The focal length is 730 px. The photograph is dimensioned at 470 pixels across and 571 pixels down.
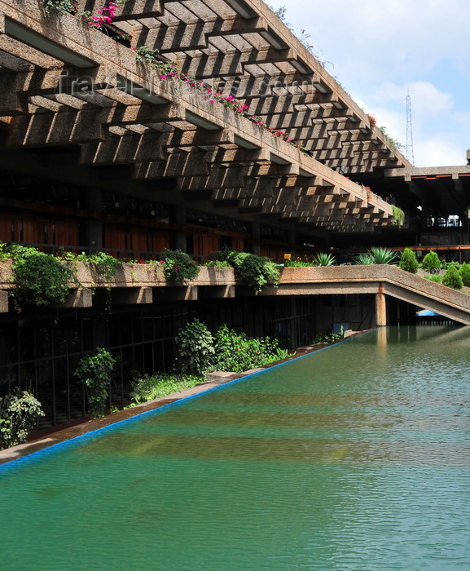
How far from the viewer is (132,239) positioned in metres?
27.2

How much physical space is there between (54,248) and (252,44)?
936 centimetres

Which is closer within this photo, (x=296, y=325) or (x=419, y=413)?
(x=419, y=413)

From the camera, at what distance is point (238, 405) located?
14.5 metres

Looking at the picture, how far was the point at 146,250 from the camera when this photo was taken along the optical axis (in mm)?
28203

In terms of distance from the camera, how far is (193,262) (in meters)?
22.8

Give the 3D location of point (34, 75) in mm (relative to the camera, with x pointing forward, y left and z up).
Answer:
(14375, 3935, 4119)

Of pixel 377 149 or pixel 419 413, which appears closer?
pixel 419 413

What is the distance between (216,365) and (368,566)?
1852 cm

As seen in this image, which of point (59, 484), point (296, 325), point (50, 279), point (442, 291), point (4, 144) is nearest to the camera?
point (59, 484)

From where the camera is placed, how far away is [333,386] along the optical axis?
1620 cm

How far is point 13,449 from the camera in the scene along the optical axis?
10859mm

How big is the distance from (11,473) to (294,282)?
22.0m

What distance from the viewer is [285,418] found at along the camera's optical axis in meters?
13.0

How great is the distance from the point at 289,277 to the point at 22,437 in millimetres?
16792

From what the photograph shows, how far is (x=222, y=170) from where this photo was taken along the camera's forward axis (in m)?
26.2

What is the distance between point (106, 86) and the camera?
15148 mm

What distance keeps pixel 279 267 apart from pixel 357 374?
524 inches

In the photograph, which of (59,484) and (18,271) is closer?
(59,484)

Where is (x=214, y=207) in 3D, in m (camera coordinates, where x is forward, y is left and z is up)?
(32.47, 0.90, 3.45)

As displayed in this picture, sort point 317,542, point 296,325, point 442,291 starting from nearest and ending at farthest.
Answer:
point 317,542 → point 442,291 → point 296,325

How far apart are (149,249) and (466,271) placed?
17.4 metres

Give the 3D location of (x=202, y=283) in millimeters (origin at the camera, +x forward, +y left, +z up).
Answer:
(24453, 1088, 68)
